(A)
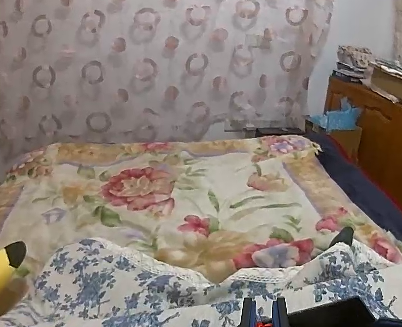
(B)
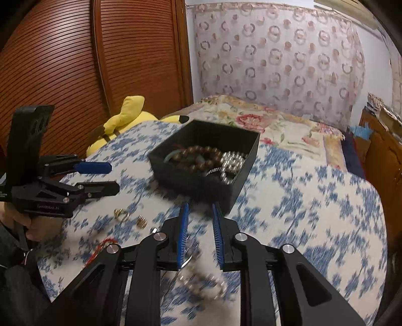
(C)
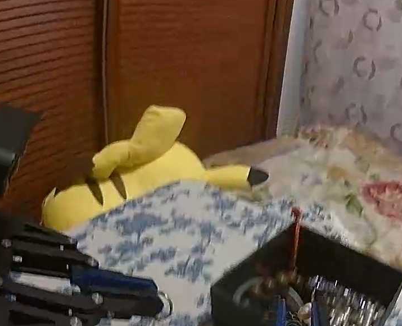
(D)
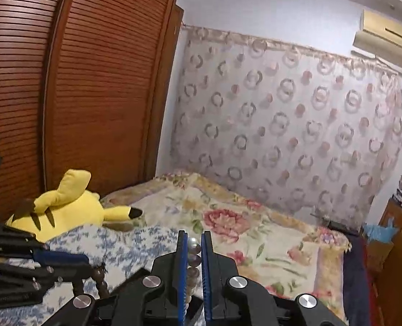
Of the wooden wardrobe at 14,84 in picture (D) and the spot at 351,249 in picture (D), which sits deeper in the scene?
the spot at 351,249 in picture (D)
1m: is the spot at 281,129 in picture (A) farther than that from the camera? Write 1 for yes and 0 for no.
1
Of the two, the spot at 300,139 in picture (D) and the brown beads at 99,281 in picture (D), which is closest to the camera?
the brown beads at 99,281 in picture (D)
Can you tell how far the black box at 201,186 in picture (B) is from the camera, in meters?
about 0.18m
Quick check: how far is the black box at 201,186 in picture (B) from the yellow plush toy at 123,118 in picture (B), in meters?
about 0.59m
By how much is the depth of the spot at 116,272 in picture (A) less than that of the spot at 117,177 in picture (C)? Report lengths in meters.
0.14m
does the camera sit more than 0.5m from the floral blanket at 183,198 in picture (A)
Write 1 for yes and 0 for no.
1
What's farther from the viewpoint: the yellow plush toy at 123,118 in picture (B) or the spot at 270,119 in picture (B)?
the spot at 270,119 in picture (B)
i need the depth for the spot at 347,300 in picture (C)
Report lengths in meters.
about 0.28m
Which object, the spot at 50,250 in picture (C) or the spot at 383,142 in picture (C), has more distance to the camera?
the spot at 383,142 in picture (C)
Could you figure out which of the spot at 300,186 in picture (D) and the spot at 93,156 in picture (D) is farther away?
the spot at 300,186 in picture (D)
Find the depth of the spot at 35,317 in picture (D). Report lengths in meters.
about 0.23m
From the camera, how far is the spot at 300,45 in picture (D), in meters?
about 1.72m
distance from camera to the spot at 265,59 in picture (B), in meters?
about 1.42m
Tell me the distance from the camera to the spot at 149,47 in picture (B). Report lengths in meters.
about 0.80m
